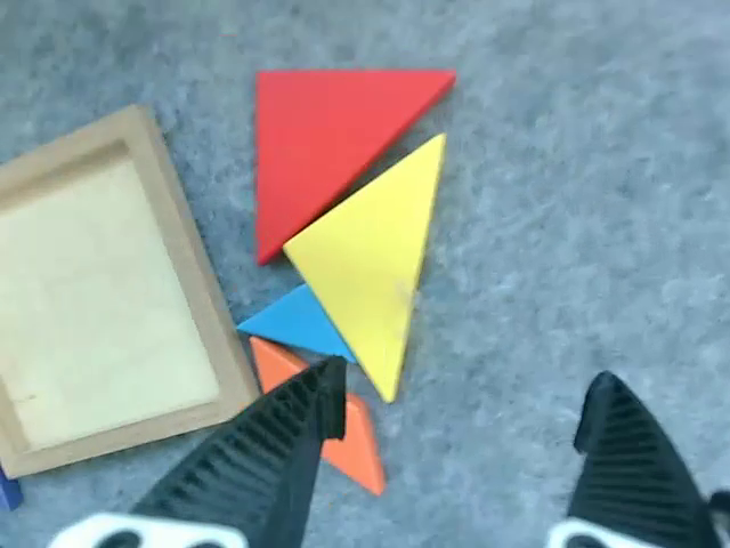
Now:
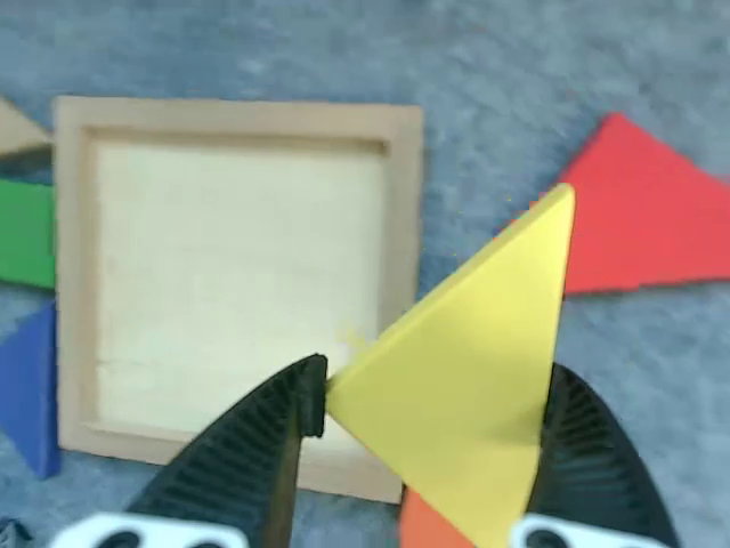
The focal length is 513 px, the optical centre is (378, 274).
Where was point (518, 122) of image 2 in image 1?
[221, 82]
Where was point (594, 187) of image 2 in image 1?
[285, 107]
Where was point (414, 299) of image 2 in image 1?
[206, 253]
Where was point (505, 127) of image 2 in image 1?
[214, 90]
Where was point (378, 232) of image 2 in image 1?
[154, 212]
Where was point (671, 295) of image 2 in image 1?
[387, 165]
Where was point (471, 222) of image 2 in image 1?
[223, 174]
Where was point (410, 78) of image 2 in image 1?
[132, 84]
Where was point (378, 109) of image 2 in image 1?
[109, 118]
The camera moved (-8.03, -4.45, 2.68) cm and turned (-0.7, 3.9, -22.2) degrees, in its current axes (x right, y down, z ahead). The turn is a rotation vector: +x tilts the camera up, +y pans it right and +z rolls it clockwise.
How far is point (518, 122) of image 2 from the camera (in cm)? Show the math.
In image 1: (221, 82)
Lens distortion: small
Without the rotation = (221, 82) rotated by (0.7, -3.9, 22.2) degrees = (270, 18)
Parallax in x = 270 − 518 = -248 px
Pixels from centre = 270 − 378 = -108 px
Depth = (focal length × move right − pixels from centre × move ahead) ÷ parallax = (513 × (-8.03) − (-108) × 2.68) ÷ (-248) = (-4119.39 − (-289.44)) ÷ (-248) = -3829.95 ÷ (-248) = 15.4 cm
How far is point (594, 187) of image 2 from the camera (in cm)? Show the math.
In image 1: (285, 107)
Lens distortion: small
Without the rotation = (285, 107) rotated by (0.7, -3.9, 22.2) degrees = (322, 69)
Parallax in x = 322 − 594 = -272 px
Pixels from centre = 322 − 378 = -56 px
Depth = (focal length × move right − pixels from centre × move ahead) ÷ parallax = (513 × (-8.03) − (-56) × 2.68) ÷ (-272) = (-4119.39 − (-150.08)) ÷ (-272) = -3969.31 ÷ (-272) = 14.6 cm
